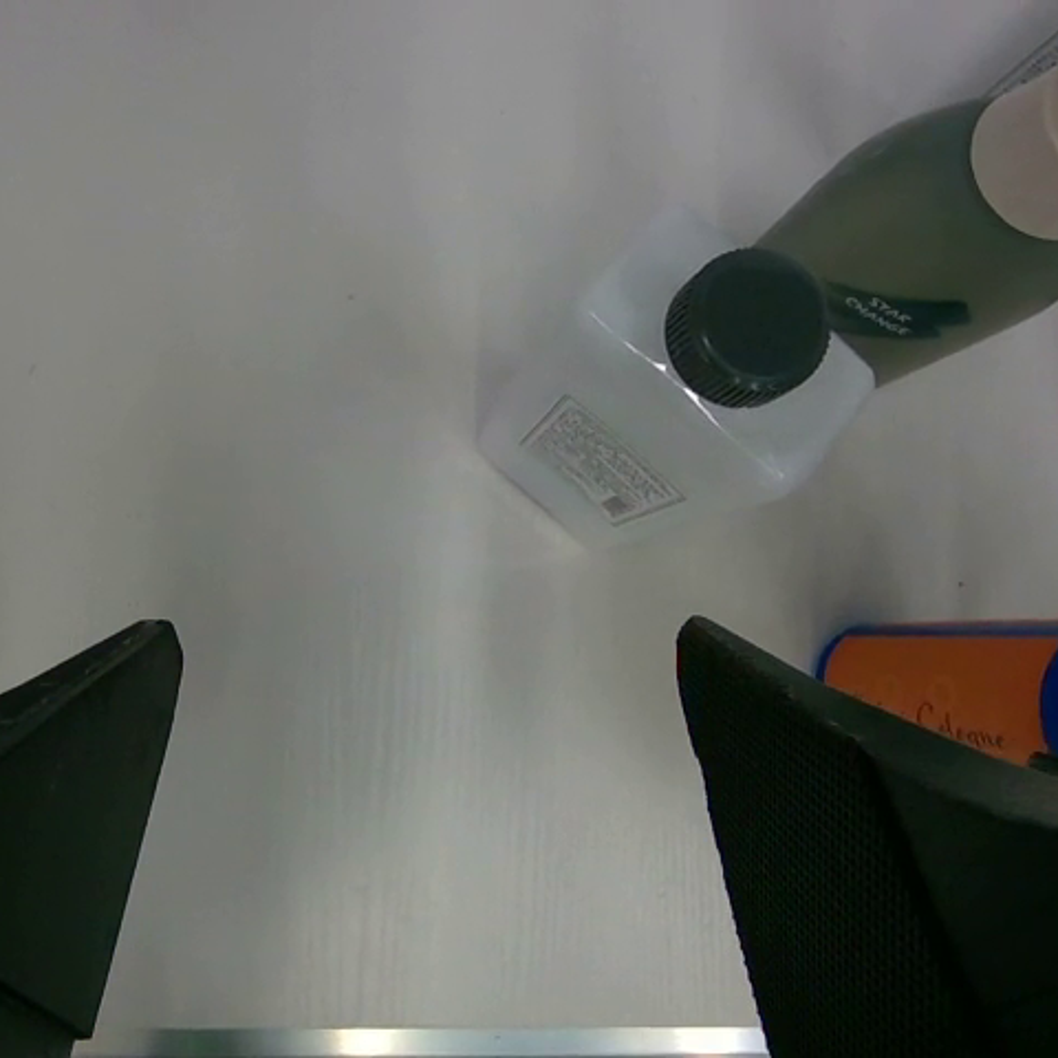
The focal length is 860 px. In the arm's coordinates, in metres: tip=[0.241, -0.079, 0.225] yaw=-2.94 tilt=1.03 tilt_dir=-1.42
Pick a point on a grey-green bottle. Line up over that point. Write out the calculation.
Grey-green bottle: at (955, 225)
Where the gripper would land: (377, 656)
Gap right in the picture ~ 0.166 m
Gap up in the picture ~ 0.125 m
Picture right, in the arm's axes = (cos(yaw), sin(yaw)) = (cos(-2.94), sin(-2.94)) = (-0.980, -0.200)
Picture up, in the arm's axes = (-sin(yaw), cos(yaw)) = (0.200, -0.980)
Move = gap right * picture right + gap up * picture up = 0.166 * (-0.980, -0.200) + 0.125 * (0.200, -0.980) = (-0.138, -0.156) m
Goal = tip + move = (0.241, -0.079) + (-0.138, -0.156) = (0.103, -0.235) m
Length of the move = sqrt((-0.138)**2 + (-0.156)**2) = 0.208 m
Lined up before the move (within 0.02 m)? 0.208 >= 0.02, so no
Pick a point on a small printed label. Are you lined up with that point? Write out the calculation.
Small printed label: at (567, 439)
Where the gripper would land: (377, 656)
Gap right in the picture ~ 0.058 m
Gap up in the picture ~ 0.069 m
Picture right, in the arm's axes = (cos(yaw), sin(yaw)) = (cos(-2.94), sin(-2.94)) = (-0.980, -0.200)
Picture up, in the arm's axes = (-sin(yaw), cos(yaw)) = (0.200, -0.980)
Move = gap right * picture right + gap up * picture up = 0.058 * (-0.980, -0.200) + 0.069 * (0.200, -0.980) = (-0.043, -0.079) m
Goal = tip + move = (0.241, -0.079) + (-0.043, -0.079) = (0.198, -0.158) m
Length of the move = sqrt((-0.043)**2 + (-0.079)**2) = 0.090 m
Lined up (within 0.02 m)? 0.090 >= 0.02, so no
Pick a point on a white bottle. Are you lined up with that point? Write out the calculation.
White bottle: at (695, 391)
Where the gripper would land: (377, 656)
Gap right in the picture ~ 0.070 m
Gap up in the picture ~ 0.061 m
Picture right, in the arm's axes = (cos(yaw), sin(yaw)) = (cos(-2.94), sin(-2.94)) = (-0.980, -0.200)
Picture up, in the arm's axes = (-sin(yaw), cos(yaw)) = (0.200, -0.980)
Move = gap right * picture right + gap up * picture up = 0.070 * (-0.980, -0.200) + 0.061 * (0.200, -0.980) = (-0.056, -0.074) m
Goal = tip + move = (0.241, -0.079) + (-0.056, -0.074) = (0.185, -0.153) m
Length of the move = sqrt((-0.056)**2 + (-0.074)**2) = 0.093 m
Lined up (within 0.02 m)? 0.093 >= 0.02, so no
